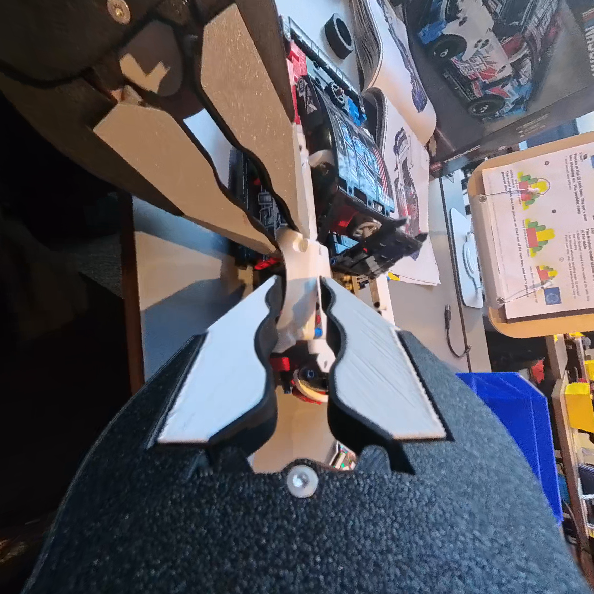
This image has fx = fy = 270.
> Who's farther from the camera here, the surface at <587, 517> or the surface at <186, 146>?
the surface at <587, 517>
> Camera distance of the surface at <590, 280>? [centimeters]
approximately 46.1 cm
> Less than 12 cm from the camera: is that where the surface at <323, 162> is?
no
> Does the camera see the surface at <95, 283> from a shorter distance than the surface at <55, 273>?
no
